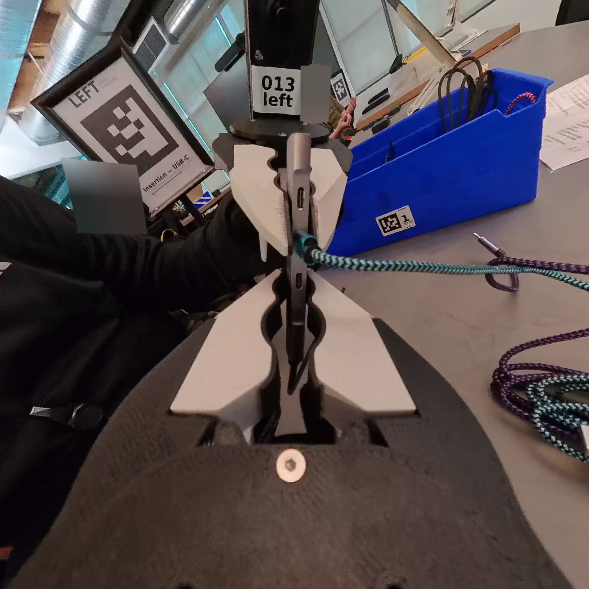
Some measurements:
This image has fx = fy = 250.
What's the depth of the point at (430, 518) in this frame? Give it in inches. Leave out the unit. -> 1.7
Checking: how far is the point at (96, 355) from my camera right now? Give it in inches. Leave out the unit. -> 12.0
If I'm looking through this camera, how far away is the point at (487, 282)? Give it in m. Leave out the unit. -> 0.212
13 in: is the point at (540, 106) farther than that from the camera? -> no
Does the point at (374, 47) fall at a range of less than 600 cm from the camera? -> yes
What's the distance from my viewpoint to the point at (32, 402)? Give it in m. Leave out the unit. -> 0.253
